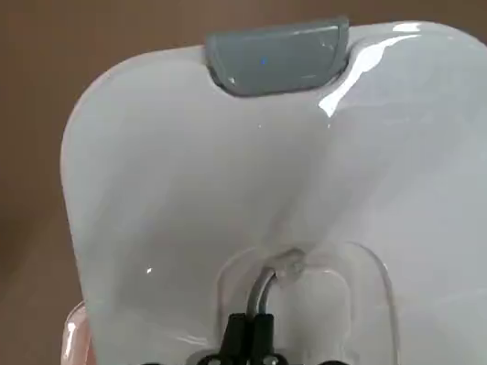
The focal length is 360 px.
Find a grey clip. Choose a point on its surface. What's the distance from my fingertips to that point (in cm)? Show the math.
Where the fingertips would meet: pixel (253, 328), depth ~ 15.6 cm
Grey clip: pixel (293, 57), depth ~ 15.5 cm
Ahead = object depth - fingertip depth = 15.5 - 15.6 = -0.1 cm
Right of the fingertips ~ 1.7 cm
Down from the fingertips ~ -12.0 cm
Total distance = sqrt(ahead**2 + right**2 + down**2) = sqrt((-0.1)**2 + 1.7**2 + (-12.0)**2) = 12.1 cm
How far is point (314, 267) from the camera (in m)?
0.18
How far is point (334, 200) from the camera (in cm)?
17.7
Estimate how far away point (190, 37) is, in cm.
39.7
